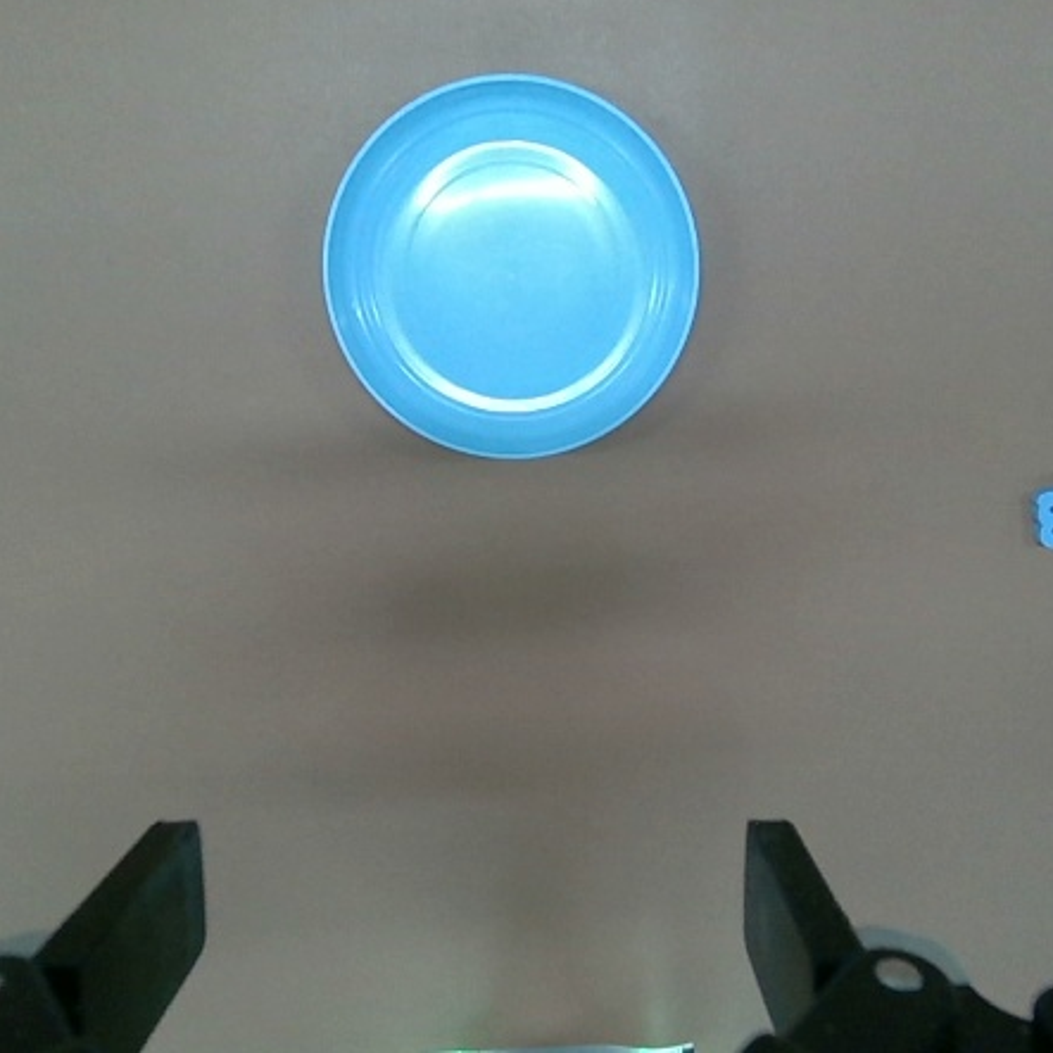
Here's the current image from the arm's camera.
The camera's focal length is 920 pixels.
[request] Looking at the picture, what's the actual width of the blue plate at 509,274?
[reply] My estimate is 0.197 metres.
